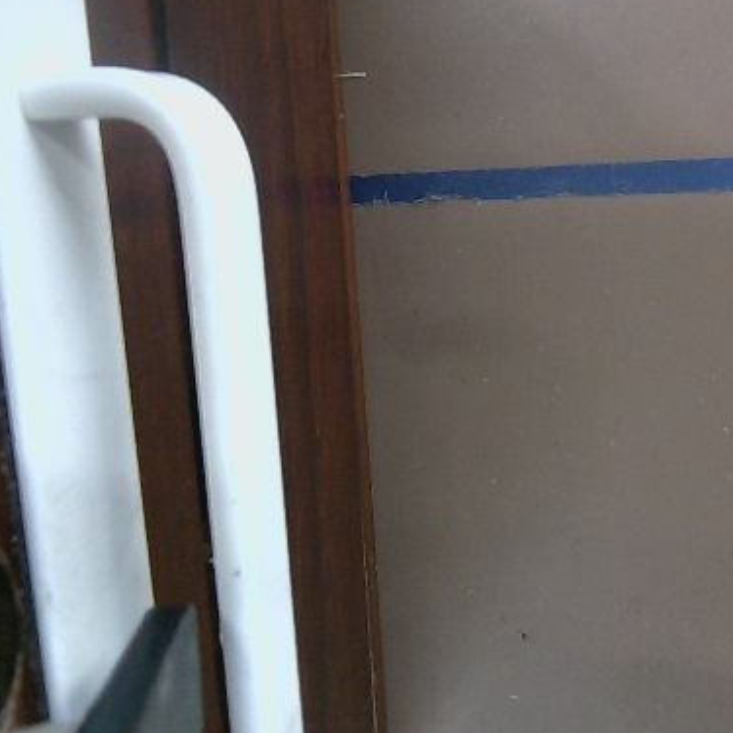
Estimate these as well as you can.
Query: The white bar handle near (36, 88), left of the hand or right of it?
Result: left
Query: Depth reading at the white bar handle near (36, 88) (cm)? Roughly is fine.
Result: 13
